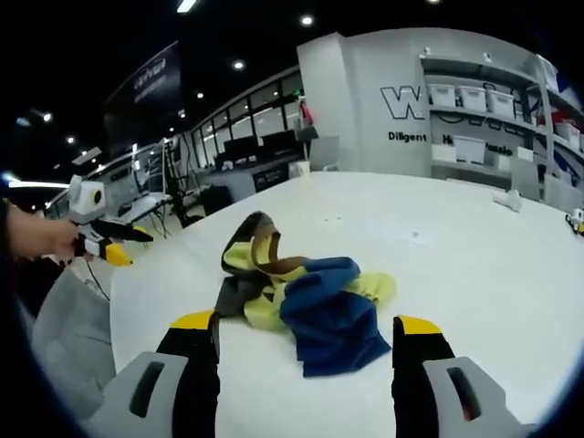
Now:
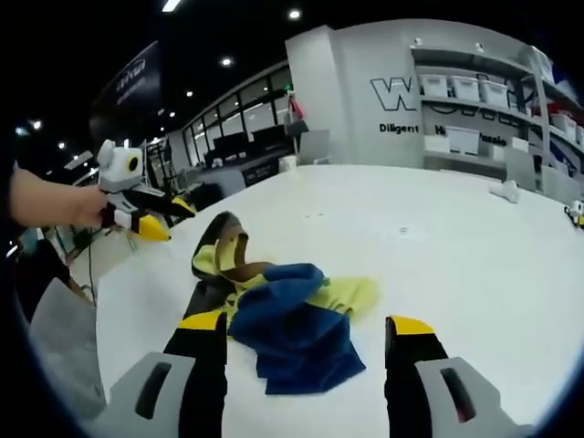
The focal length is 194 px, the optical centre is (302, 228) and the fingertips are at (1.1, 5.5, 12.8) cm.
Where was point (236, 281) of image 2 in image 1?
[274, 274]
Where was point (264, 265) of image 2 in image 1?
[300, 259]
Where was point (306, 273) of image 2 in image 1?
[344, 264]
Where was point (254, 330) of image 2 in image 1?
[299, 314]
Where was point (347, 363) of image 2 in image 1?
[375, 345]
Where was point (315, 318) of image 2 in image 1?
[350, 304]
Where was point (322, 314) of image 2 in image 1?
[355, 300]
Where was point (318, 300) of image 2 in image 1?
[352, 289]
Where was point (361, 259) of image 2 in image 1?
[378, 260]
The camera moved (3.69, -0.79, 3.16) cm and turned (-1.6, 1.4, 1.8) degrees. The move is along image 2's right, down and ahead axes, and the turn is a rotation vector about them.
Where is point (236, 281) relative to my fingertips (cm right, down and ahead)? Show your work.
Same point in image 1: (274, 274)
Lens distortion: too large to triangulate
Estimated depth ≈ 21.2 cm
Right of the camera ≈ -7.7 cm
Down from the camera ≈ 6.2 cm
From the fingertips = (right, down, depth) - fingertips = (-7.7, 6.2, 21.2) - (1.1, 5.5, 12.8) = (-8.8, 0.7, 8.4) cm
Is that point where the fingertips would close? no
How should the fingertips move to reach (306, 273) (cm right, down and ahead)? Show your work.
Same point in image 1: (344, 264)
Lens distortion: small
Corrected for the turn = (344, 264) rotated by (1.6, -1.4, -1.8) degrees = (340, 257)
Disparity in x = 340 - 306 = 34 px
Pixels from centre = 340 - 302 = 38 px
Depth = (focal length × move right - pixels from centre × move ahead) / disparity = (194 × 3.69 - 38 × 3.16) / 34 = (715.86 - 120.08) / 34 = 595.78 / 34 = 17.5 cm
Right of the camera = (x - centre x) × depth / focal length = (306 - 302) × 17.5 / 194 = 0.4 cm
Down from the camera = (y - centre y) × depth / focal length = (273 - 228) × 17.5 / 194 = 4.1 cm
From the fingertips = (right, down, depth) - fingertips = (0.4, 4.1, 17.5) - (1.1, 5.5, 12.8) = (-0.7, -1.4, 4.7) cm
Is that point where the fingertips would close? no
